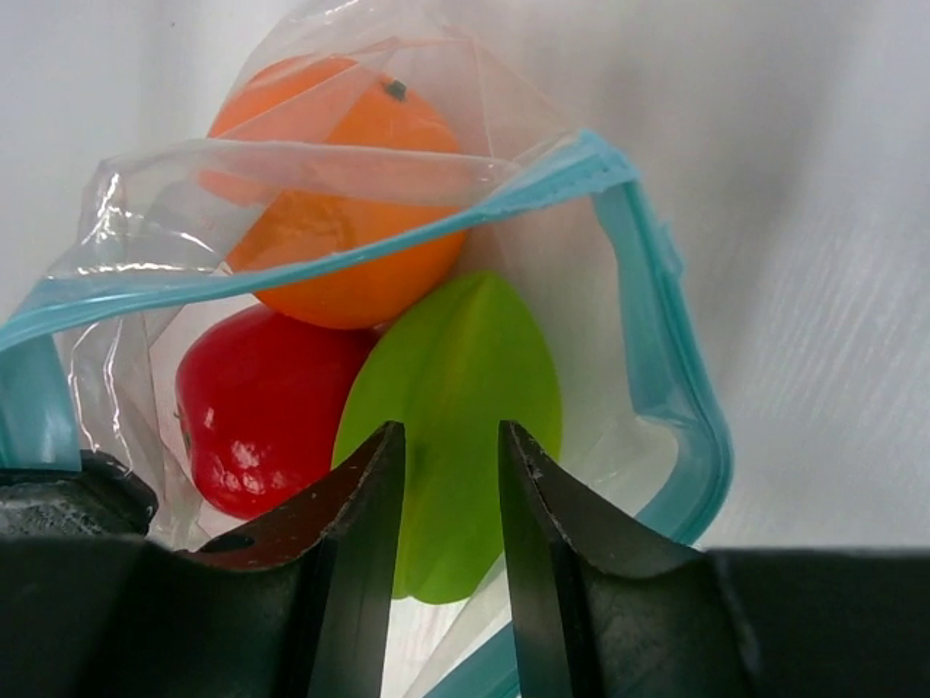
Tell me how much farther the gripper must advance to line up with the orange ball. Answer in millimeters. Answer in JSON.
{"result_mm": 38}
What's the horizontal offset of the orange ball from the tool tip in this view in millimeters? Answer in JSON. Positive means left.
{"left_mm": 37}
